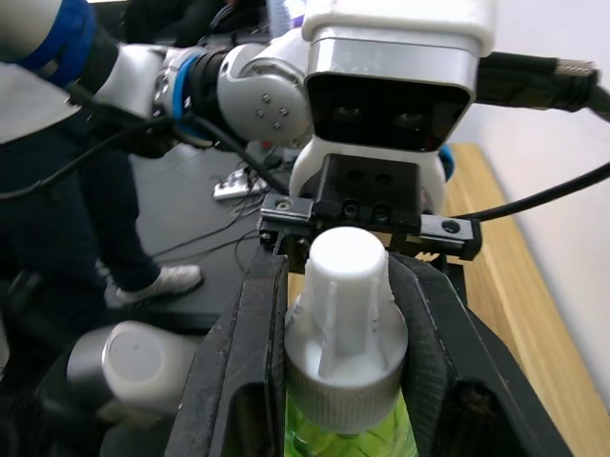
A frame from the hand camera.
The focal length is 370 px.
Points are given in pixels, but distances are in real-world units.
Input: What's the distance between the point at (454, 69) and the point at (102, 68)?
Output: Roughly 23.5 cm.
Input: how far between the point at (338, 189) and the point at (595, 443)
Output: Looks like 31.4 cm.
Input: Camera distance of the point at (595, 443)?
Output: Maybe 28.5 cm.
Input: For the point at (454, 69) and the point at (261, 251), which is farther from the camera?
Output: The point at (261, 251) is more distant.
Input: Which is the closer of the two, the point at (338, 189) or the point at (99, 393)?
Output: The nearer one is the point at (338, 189).
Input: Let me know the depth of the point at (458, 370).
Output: Estimated at 5.9 cm.
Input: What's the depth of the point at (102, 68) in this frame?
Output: Roughly 23.7 cm from the viewpoint.
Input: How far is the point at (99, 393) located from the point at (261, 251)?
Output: Roughly 29.7 cm.
